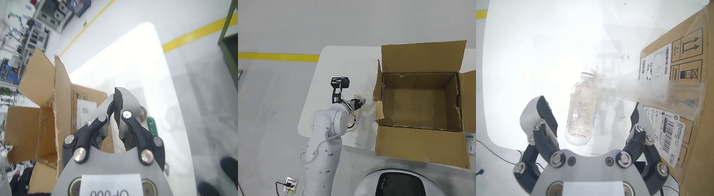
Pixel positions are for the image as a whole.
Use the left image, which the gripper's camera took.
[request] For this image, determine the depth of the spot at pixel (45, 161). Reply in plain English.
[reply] The image puts the spot at pixel (45, 161) at a depth of 30.8 centimetres.
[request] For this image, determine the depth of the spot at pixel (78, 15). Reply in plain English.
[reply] The image puts the spot at pixel (78, 15) at a depth of 217.0 centimetres.
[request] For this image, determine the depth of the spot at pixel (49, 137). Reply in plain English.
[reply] The image puts the spot at pixel (49, 137) at a depth of 41.7 centimetres.
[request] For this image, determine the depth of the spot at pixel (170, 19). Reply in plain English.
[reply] The image puts the spot at pixel (170, 19) at a depth of 85.3 centimetres.
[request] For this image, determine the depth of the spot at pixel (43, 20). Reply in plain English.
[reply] The image puts the spot at pixel (43, 20) at a depth of 254.6 centimetres.
